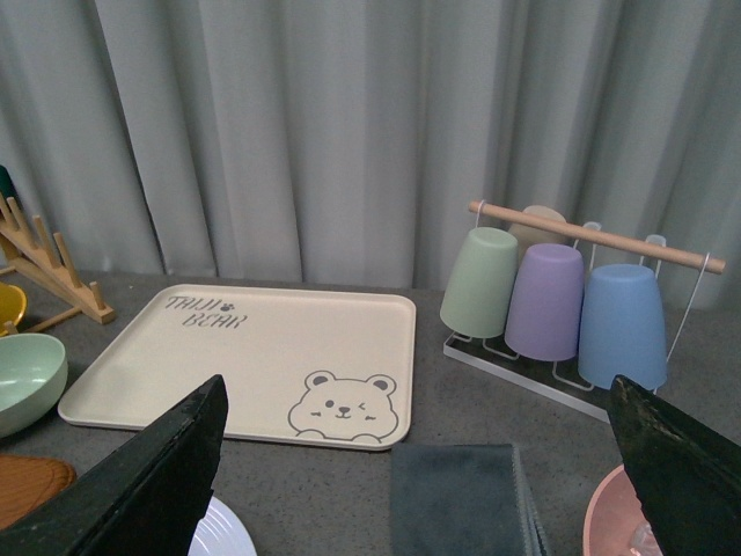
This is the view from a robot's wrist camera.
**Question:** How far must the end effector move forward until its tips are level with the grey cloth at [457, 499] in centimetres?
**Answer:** 16.8

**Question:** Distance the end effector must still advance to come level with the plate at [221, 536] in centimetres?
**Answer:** 12.5

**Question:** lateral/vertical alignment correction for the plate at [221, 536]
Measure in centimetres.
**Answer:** left 12.0 and down 26.5

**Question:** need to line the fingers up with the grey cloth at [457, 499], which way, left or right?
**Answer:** right

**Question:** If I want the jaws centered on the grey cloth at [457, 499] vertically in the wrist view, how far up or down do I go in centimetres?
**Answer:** down 28.1

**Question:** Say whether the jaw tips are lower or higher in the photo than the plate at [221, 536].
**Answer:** higher

